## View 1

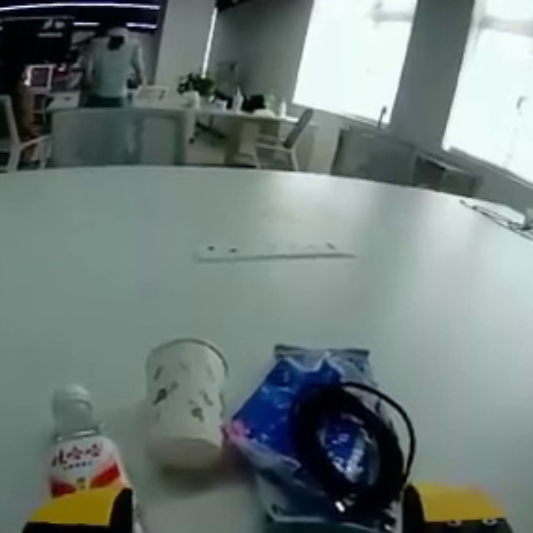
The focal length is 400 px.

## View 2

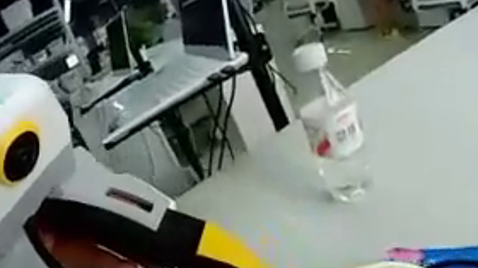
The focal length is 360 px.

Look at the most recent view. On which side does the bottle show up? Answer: Right.
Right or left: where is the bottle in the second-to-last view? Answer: Left.
